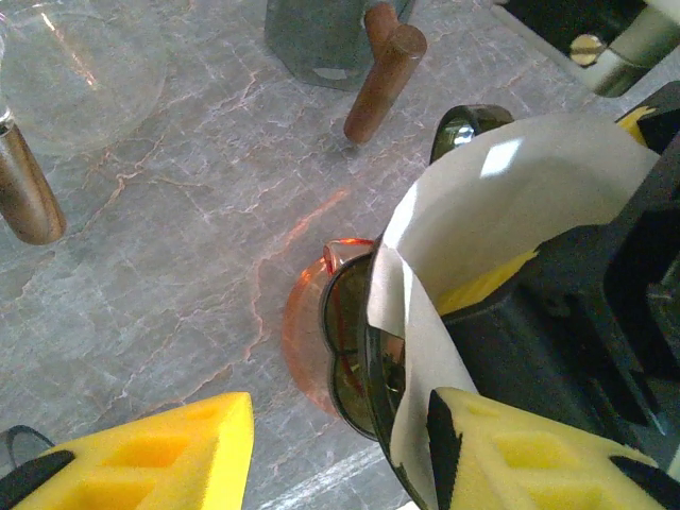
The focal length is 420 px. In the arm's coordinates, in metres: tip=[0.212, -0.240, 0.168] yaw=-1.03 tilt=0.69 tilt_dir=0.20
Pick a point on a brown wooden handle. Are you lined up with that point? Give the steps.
Brown wooden handle: pixel (397, 45)
Spot straight below the gripper: (273, 365)
Offset right in the image: about 0.045 m
Offset up in the image: about 0.147 m
Image right, in the arm's axes = (cos(yaw), sin(yaw)) = (cos(-1.03), sin(-1.03)) = (0.515, -0.857)
Image up, in the arm's axes = (-sin(yaw), cos(yaw)) = (0.857, 0.515)
Move = offset right * image right + offset up * image up = 0.045 * (0.515, -0.857) + 0.147 * (0.857, 0.515) = (0.149, 0.037) m
Target = tip + move = (0.212, -0.240) + (0.149, 0.037) = (0.361, -0.203) m
Length of the move = sqrt(0.149^2 + 0.037^2) = 0.154 m
Lined up (within 0.02 m)? 0.154 >= 0.02, so no
